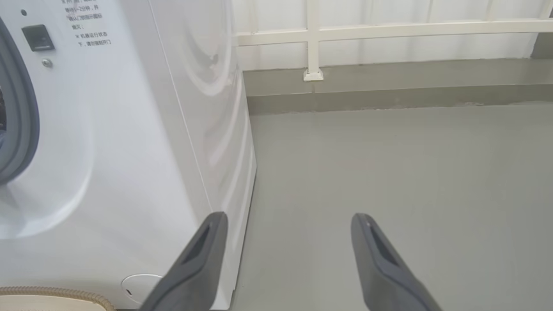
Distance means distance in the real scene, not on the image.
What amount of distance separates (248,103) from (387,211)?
0.560 meters

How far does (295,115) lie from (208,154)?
2.074ft

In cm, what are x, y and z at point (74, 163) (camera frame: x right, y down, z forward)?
(-22.2, 0.9, 34.6)

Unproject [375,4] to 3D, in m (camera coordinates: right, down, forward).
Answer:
(0.301, -0.457, 0.973)

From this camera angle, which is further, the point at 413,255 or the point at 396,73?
the point at 396,73

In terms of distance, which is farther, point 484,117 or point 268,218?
point 484,117

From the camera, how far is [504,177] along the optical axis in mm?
701

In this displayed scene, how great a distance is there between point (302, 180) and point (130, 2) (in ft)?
1.880

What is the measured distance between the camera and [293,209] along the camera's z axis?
686 millimetres

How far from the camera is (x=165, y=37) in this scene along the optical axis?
0.301 meters

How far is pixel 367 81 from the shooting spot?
3.430ft

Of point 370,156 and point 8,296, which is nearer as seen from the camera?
point 8,296

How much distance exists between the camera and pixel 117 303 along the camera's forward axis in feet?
1.614

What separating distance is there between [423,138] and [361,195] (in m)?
0.290

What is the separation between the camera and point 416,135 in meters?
0.866

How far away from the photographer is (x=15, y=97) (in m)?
0.301

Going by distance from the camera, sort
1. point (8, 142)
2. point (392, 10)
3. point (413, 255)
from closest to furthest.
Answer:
point (8, 142) → point (413, 255) → point (392, 10)

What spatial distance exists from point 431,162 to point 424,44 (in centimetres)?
54.3

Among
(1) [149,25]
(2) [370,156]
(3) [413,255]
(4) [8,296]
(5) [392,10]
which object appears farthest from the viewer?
(5) [392,10]

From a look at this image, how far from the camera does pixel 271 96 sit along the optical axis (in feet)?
3.303

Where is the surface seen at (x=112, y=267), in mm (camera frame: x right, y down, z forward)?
(-230, 158, 433)

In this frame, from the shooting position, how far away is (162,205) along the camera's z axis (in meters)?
0.355

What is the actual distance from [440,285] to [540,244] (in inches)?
8.64
